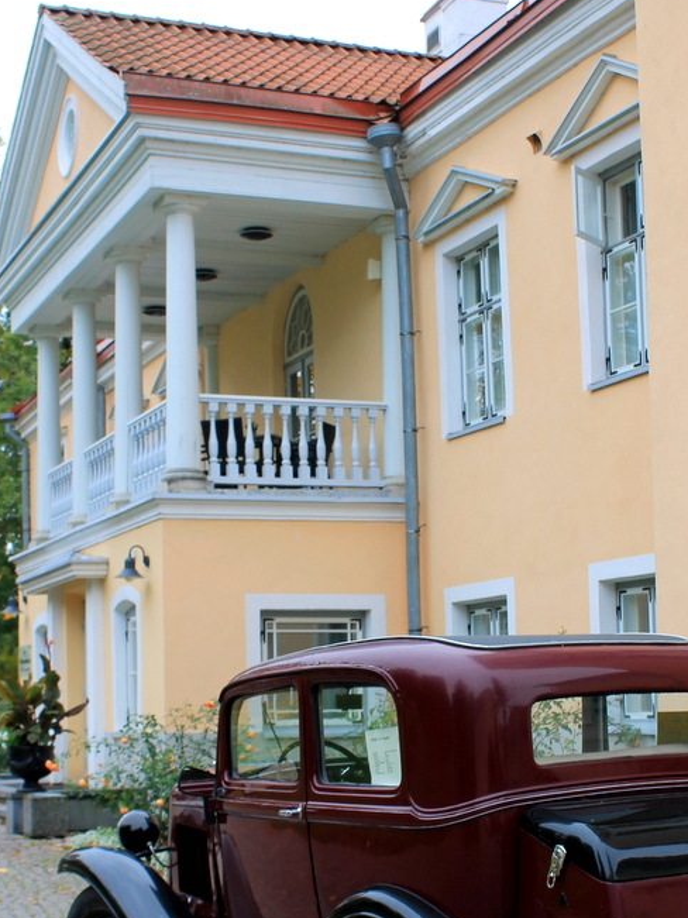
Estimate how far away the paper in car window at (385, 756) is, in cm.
473.4
